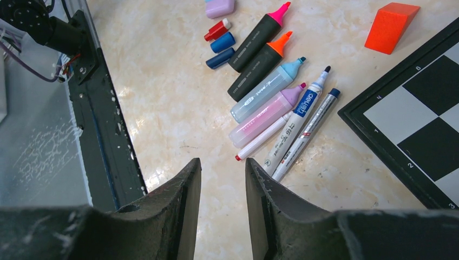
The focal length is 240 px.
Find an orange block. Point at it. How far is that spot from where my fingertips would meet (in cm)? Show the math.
Where the fingertips would meet: pixel (223, 164), depth: about 14.9 cm
Orange block: pixel (389, 27), depth: about 20.8 cm
Ahead = object depth - fingertip depth = 20.8 - 14.9 = 5.9 cm
Right of the fingertips: about 14.8 cm
Down from the fingertips: about -11.4 cm
Distance = sqrt(ahead^2 + right^2 + down^2) = sqrt(5.9^2 + 14.8^2 + (-11.4)^2) = 19.6 cm
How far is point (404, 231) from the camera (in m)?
0.033
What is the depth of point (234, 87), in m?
0.285
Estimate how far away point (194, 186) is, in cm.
10.8
